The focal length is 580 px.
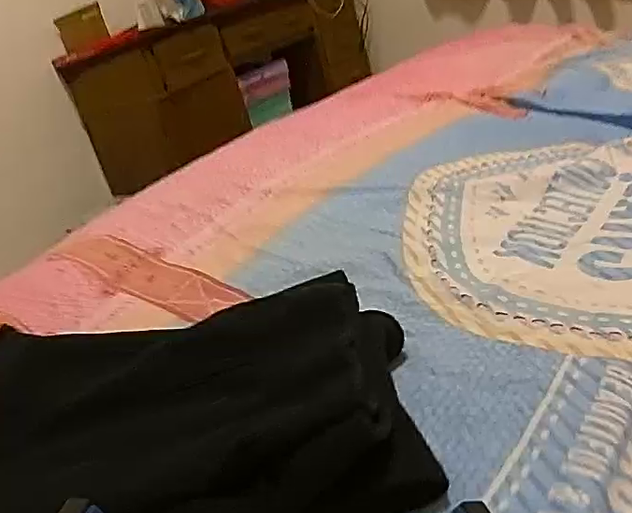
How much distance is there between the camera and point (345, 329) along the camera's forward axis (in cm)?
27.8

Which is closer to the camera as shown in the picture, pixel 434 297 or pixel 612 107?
pixel 434 297

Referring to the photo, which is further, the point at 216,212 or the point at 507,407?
the point at 216,212

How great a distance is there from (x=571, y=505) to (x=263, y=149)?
0.506 m

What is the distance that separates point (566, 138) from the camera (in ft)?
1.847

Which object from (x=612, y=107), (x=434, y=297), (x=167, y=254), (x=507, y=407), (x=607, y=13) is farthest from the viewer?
(x=607, y=13)

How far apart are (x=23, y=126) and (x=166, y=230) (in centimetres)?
179.2

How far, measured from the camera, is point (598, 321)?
0.310 metres

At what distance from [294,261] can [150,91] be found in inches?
59.69

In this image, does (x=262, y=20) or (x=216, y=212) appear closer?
(x=216, y=212)

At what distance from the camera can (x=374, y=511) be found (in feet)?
0.750

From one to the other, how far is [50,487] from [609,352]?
11.99 inches

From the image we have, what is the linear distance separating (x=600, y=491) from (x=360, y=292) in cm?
21.5

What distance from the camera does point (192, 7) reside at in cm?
215.7

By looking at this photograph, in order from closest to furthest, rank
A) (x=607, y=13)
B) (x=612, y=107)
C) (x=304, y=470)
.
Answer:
(x=304, y=470) < (x=612, y=107) < (x=607, y=13)

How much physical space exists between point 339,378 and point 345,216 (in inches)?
9.76

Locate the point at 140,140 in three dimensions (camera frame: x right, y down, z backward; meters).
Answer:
(-0.601, -0.421, -1.927)

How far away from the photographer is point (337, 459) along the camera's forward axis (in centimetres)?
22.6

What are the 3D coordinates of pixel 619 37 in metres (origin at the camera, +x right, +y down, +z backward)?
(0.635, -0.484, -1.030)

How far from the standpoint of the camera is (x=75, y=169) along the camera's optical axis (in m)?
2.116

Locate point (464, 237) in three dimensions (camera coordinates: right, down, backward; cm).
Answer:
(11.1, -1.6, -42.5)

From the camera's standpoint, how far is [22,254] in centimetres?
200.2

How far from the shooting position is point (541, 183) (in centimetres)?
47.3
